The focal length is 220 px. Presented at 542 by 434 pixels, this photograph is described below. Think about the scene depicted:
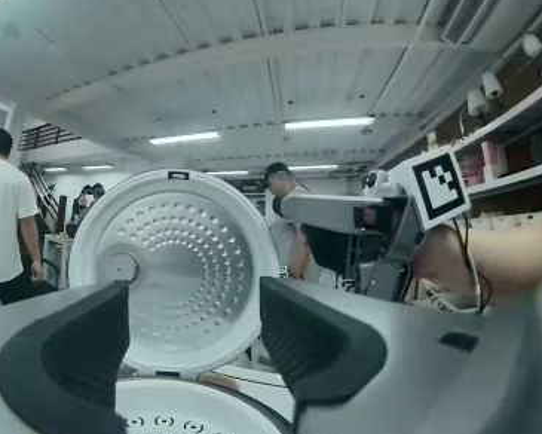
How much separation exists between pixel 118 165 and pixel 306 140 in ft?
13.94

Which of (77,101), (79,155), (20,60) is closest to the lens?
(20,60)

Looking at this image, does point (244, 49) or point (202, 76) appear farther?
point (202, 76)

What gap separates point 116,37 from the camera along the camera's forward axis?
135.8 cm

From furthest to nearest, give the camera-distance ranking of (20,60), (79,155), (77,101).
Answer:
(79,155) → (77,101) → (20,60)

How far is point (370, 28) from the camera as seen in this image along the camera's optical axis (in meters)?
1.69

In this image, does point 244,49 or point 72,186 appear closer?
point 244,49

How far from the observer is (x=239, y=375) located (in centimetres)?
59.1

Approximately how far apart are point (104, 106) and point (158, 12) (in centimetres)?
204.7

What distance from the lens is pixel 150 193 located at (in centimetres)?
25.9

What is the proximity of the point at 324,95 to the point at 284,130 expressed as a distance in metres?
1.20

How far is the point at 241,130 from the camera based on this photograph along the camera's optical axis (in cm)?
393.3

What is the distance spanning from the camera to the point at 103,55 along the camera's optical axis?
1527 millimetres

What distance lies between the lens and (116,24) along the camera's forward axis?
1.21 m

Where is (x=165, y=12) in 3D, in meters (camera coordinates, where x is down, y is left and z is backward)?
(-1.724, 0.772, -1.260)

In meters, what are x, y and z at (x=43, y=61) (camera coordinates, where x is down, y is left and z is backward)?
(-1.713, 2.447, -1.255)

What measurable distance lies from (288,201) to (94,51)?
2.73 m

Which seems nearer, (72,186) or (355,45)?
(355,45)

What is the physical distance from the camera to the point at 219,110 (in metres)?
3.19

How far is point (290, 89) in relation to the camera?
2785 mm

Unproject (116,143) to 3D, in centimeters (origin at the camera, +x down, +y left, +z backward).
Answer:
(-143.7, 305.1, -359.6)

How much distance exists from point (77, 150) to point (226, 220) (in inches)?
211.53

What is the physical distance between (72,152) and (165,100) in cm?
300.8
